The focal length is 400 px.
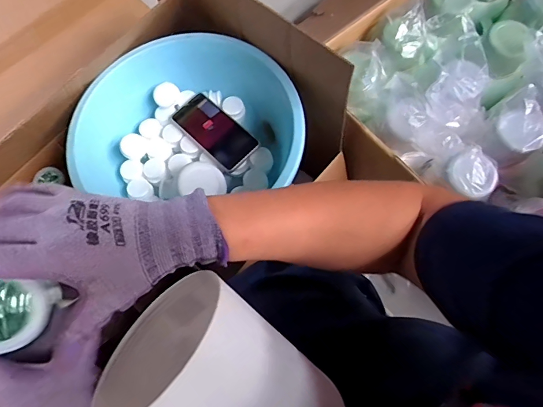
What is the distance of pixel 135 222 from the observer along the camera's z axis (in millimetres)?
295

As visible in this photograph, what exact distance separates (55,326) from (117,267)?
2.99 inches

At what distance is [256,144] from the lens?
70.2 cm

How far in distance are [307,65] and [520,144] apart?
1.351 ft

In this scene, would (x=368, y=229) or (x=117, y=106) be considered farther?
(x=117, y=106)

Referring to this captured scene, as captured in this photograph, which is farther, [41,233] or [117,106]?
[117,106]

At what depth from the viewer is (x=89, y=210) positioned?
29.2 centimetres

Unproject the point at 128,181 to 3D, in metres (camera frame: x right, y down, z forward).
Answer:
(-0.249, -0.038, 0.705)

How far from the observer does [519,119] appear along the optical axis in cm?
70.4

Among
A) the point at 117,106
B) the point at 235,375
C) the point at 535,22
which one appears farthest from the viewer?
the point at 535,22

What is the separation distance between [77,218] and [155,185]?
42.9cm

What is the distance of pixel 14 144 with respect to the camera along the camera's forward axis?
601 millimetres

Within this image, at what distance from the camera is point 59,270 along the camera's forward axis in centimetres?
26.8

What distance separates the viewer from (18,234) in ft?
0.892

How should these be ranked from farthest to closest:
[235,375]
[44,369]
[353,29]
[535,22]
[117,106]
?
[535,22]
[353,29]
[117,106]
[44,369]
[235,375]

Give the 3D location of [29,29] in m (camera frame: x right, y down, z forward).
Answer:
(-0.491, -0.353, 0.819)

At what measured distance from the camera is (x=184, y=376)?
0.846ft

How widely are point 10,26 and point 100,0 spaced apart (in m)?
0.215

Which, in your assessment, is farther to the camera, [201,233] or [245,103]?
[245,103]

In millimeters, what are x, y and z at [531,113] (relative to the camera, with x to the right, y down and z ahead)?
(469, -163, 728)

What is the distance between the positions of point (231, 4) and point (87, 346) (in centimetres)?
53.0

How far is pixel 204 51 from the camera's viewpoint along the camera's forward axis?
0.703 m

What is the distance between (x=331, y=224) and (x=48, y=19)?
0.806 m
